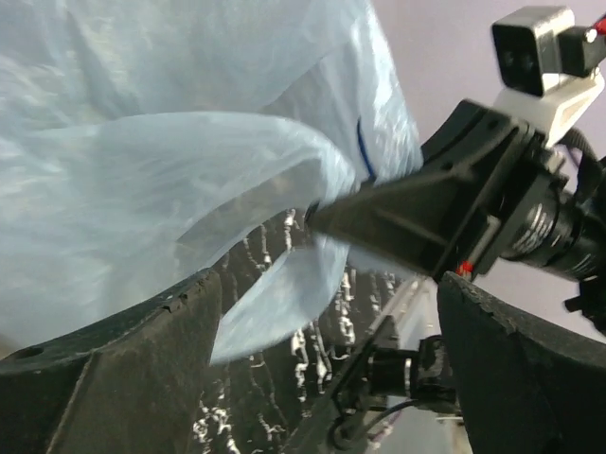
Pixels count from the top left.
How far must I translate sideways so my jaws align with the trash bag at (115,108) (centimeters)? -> 14.6 cm left
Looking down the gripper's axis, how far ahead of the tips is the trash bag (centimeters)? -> 15.7 cm
